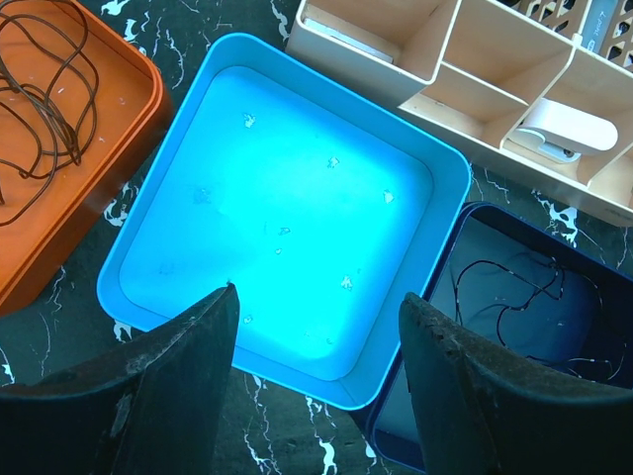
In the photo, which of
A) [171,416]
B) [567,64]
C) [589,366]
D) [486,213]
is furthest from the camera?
[589,366]

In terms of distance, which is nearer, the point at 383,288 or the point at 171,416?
the point at 171,416

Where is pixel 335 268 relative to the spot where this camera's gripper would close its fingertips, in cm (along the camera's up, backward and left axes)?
(-0.4, -17.1, -1.5)

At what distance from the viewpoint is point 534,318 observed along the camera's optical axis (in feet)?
1.165

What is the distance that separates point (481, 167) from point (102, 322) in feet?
1.007

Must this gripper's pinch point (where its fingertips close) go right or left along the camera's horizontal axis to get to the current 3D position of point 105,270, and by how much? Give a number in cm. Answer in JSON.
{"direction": "left", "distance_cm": 11.7}

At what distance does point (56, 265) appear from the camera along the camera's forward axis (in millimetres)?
277

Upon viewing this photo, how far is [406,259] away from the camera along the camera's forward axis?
0.322 metres

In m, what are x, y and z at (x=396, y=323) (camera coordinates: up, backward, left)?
(-0.059, -0.292, -0.055)

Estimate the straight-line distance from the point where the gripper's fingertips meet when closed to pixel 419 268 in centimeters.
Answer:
16.1

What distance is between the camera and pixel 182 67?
0.976ft

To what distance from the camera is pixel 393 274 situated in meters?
0.329

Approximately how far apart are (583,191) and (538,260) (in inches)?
2.62

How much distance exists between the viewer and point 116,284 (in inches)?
10.99

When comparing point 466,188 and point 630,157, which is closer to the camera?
point 466,188

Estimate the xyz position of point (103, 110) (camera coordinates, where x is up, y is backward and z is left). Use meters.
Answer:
(0.085, -0.285, 0.142)

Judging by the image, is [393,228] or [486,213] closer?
[486,213]

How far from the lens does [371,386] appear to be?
0.912ft

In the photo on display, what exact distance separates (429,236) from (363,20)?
16.2 centimetres

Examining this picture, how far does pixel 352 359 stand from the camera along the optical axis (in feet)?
1.058

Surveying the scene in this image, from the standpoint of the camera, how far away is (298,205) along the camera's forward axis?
0.313 m

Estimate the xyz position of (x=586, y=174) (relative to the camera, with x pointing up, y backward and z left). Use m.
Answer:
(0.048, -0.322, -0.206)

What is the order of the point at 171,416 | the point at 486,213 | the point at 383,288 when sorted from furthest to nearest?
the point at 383,288
the point at 486,213
the point at 171,416

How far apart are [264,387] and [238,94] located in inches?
8.36

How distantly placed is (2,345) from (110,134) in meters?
0.156

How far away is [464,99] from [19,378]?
35.9cm

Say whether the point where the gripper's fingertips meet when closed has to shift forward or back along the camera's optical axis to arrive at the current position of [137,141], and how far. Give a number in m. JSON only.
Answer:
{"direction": "forward", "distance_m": 0.103}
